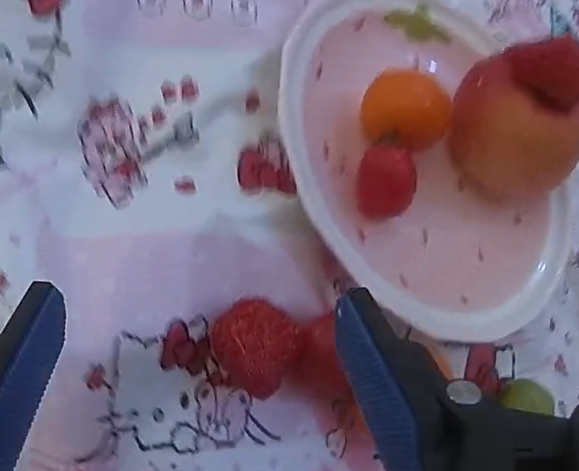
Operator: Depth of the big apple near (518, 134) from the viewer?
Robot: About 21.5 centimeters
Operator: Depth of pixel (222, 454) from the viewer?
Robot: About 17.2 centimeters
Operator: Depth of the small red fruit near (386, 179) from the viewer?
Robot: About 21.5 centimeters
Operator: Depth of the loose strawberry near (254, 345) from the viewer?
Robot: About 16.7 centimeters
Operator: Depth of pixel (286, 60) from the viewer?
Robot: About 20.7 centimeters
